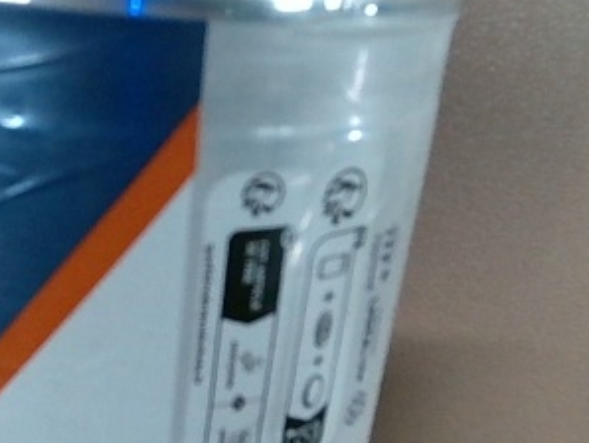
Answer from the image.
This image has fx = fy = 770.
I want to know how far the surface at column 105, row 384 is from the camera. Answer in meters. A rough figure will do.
0.09 meters
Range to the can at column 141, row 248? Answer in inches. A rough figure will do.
3 inches
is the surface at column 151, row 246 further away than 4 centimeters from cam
yes
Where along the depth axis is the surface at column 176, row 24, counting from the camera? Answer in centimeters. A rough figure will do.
8 centimeters
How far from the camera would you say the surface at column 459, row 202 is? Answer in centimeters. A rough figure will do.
15 centimeters
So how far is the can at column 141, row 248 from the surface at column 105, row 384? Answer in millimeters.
18 millimeters
